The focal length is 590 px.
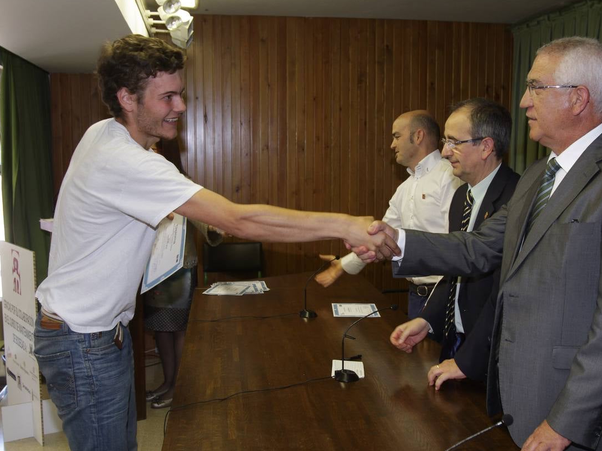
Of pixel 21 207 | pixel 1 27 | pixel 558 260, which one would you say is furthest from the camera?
pixel 21 207

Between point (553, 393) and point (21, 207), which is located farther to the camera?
point (21, 207)

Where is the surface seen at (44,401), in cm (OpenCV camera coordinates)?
(-159, 110, 376)

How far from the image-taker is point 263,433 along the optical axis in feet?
5.03

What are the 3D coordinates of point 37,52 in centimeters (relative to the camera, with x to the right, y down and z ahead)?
(-191, -126, 437)

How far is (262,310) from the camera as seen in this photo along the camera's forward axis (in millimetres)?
2925

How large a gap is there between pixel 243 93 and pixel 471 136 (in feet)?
10.1

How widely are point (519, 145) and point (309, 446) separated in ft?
14.5

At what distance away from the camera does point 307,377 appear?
195 cm

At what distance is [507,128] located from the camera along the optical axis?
102 inches

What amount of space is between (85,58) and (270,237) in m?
3.39

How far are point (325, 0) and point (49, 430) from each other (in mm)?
3672

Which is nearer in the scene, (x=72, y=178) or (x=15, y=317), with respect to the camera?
(x=72, y=178)

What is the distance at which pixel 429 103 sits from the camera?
540 cm

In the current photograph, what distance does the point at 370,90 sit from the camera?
211 inches

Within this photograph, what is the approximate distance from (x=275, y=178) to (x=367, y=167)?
2.79ft

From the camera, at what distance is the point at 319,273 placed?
11.8 feet

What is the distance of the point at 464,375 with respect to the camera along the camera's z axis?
1792 mm

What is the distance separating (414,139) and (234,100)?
211 centimetres

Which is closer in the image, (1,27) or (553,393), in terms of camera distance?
(553,393)

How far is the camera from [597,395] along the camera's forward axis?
4.25 feet

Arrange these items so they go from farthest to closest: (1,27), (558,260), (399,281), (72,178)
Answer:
1. (399,281)
2. (1,27)
3. (72,178)
4. (558,260)

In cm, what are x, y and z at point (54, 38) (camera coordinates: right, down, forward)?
(-159, -121, 389)
